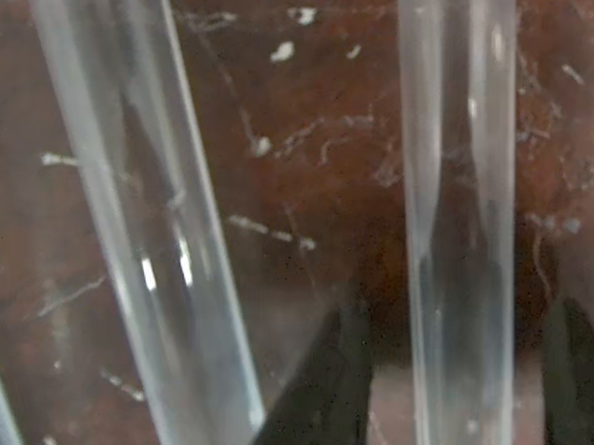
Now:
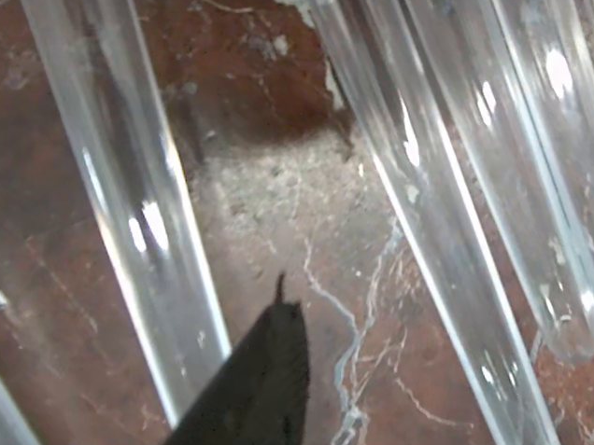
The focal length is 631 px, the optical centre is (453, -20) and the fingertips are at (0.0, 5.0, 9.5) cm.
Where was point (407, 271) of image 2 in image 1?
out of view
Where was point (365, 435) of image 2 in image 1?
out of view
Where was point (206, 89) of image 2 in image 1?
[591, 230]
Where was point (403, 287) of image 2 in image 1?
out of view
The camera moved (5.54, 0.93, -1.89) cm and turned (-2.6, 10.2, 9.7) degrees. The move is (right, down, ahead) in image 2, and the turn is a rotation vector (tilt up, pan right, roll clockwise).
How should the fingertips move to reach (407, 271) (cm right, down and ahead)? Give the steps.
Match in image 1: out of view, so can't triangulate
Estimated depth ≈ 13.7 cm
Right of the camera ≈ -1.0 cm
Down from the camera ≈ 6.0 cm
From the fingertips = (right, down, depth) − fingertips = (-1.0, 6.0, 13.7) − (0.0, 5.0, 9.5) = (-1.0, 1.0, 4.2) cm
Would closing now pinch that exact spot? no
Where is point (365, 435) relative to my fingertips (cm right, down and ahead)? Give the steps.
Match in image 1: out of view, so can't triangulate
Estimated depth ≈ 14.6 cm
Right of the camera ≈ -2.0 cm
Down from the camera ≈ 9.9 cm
From the fingertips = (right, down, depth) − fingertips = (-2.0, 9.9, 14.6) − (0.0, 5.0, 9.5) = (-2.0, 4.9, 5.1) cm
Would closing now pinch that exact spot? no
